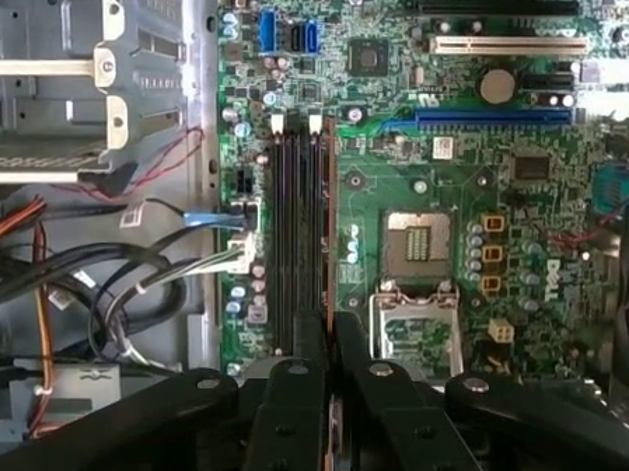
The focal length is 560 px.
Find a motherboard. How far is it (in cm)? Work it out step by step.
Pixel: (413, 142)
Edge pixels: (221, 174), (595, 179)
Apparent size = sqrt((595 - 221)**2 + (179 - 174)**2) = 374 px
True size ~ 22.4 cm
Distance = focal length * true size / apparent size = 560 * 22.4 / 374 = 33.5 cm
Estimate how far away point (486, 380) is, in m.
0.109
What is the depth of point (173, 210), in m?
0.341
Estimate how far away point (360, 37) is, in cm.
31.7
